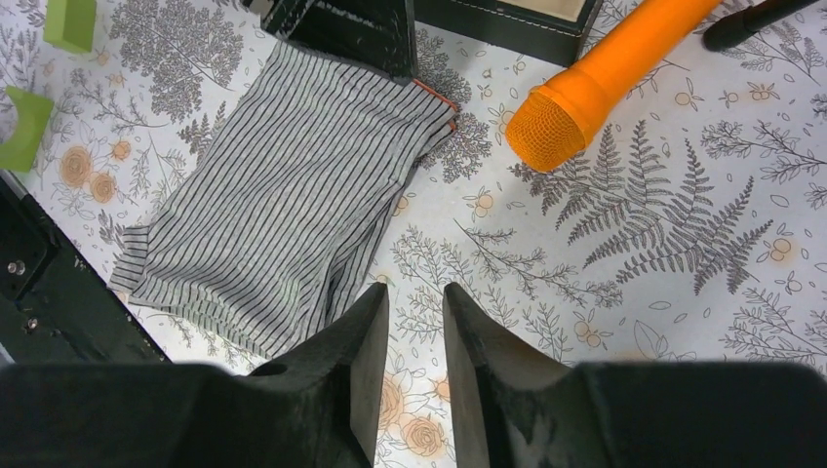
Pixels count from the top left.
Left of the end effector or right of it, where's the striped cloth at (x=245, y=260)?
Left.
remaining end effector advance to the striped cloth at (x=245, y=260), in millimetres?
I'd say 122 millimetres.
